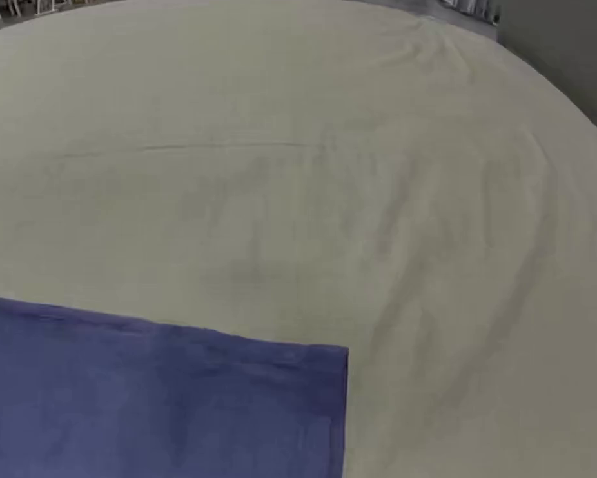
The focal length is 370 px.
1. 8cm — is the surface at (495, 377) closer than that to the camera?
No
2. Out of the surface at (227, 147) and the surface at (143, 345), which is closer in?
The surface at (143, 345)
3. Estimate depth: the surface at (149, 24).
62.3cm
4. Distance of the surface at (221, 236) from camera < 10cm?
No
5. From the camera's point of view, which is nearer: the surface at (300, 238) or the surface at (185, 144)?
The surface at (300, 238)
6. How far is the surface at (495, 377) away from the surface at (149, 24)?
76.8cm
